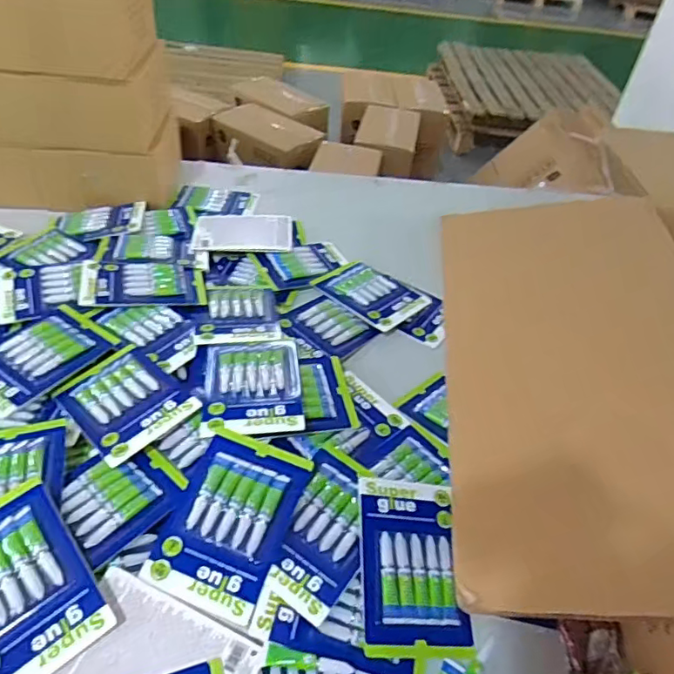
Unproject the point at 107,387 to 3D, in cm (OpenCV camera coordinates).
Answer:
(-27.3, 6.1, 65.9)

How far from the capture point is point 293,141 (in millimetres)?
2243

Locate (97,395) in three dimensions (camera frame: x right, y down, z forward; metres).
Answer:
(-0.281, 0.069, 0.650)

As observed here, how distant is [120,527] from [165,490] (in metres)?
0.053

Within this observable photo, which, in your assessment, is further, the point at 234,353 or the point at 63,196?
the point at 63,196

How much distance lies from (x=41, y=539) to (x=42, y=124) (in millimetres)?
718

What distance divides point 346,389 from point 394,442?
9.3 centimetres

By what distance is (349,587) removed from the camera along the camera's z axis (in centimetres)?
54.9

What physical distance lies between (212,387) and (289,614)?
0.262m

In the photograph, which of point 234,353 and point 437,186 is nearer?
point 234,353

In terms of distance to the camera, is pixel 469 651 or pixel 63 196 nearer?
pixel 469 651

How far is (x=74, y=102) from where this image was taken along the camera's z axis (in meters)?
0.913

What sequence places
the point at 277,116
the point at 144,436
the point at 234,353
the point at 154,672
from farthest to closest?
the point at 277,116 → the point at 234,353 → the point at 144,436 → the point at 154,672

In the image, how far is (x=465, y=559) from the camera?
348 millimetres

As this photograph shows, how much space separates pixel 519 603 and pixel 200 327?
1.794 feet

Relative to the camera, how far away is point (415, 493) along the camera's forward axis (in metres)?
0.606

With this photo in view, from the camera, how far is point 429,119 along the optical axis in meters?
2.546

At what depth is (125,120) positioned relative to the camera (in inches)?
37.11

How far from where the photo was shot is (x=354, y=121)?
100.84 inches

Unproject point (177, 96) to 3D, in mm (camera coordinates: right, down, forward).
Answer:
(-684, -1030, 2365)

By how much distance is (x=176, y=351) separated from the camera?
2.406 ft

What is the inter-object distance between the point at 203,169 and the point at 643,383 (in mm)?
961

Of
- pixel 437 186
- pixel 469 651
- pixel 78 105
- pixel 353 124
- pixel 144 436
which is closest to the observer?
pixel 469 651
